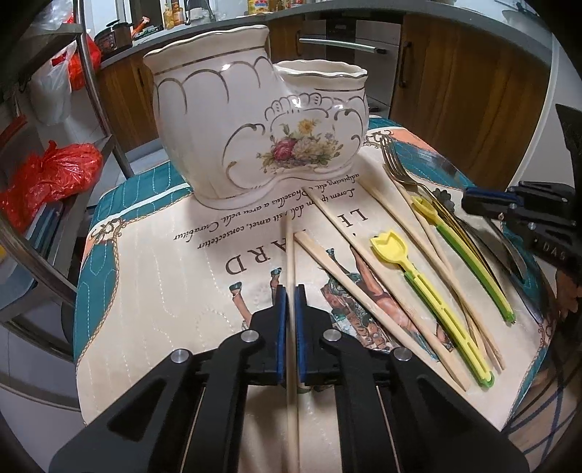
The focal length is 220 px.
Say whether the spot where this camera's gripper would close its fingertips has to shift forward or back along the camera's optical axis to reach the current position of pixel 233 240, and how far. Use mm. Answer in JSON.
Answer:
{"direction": "forward", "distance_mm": 26}

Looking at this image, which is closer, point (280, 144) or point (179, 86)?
point (179, 86)

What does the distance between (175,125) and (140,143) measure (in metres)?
1.55

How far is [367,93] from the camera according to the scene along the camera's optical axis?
0.61m

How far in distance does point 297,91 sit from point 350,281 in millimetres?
132

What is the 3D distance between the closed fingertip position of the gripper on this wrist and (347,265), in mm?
44

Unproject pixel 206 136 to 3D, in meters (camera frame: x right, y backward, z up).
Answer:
(-0.048, -0.115, 0.059)

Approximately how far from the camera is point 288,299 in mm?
123

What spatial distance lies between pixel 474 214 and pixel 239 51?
8.15 inches

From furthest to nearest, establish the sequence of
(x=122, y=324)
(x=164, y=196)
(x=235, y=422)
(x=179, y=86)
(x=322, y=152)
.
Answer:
(x=164, y=196), (x=322, y=152), (x=122, y=324), (x=179, y=86), (x=235, y=422)

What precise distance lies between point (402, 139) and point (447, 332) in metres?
0.24

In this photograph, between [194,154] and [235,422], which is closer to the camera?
[235,422]

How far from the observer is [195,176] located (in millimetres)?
144

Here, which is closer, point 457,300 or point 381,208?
point 457,300

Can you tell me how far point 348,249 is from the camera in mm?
150

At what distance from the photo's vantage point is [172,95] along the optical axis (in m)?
0.10

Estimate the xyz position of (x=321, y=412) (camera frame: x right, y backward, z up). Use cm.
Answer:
(1.7, -8.7, -8.8)

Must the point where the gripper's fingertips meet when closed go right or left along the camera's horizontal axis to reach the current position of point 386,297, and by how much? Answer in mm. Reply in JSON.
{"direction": "right", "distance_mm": 61}

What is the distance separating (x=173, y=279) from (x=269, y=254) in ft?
0.23

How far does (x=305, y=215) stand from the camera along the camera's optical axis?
170 mm

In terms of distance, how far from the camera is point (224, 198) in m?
0.17

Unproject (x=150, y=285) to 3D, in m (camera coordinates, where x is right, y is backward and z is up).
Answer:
(-0.097, -0.134, -0.033)

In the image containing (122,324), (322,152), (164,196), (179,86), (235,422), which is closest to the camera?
(235,422)

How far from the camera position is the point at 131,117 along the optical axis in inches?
39.99

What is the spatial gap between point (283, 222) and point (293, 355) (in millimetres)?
95

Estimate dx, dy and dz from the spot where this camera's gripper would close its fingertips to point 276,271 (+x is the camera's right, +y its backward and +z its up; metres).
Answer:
(-0.007, -0.010, 0.014)

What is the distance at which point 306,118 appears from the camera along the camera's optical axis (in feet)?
0.46
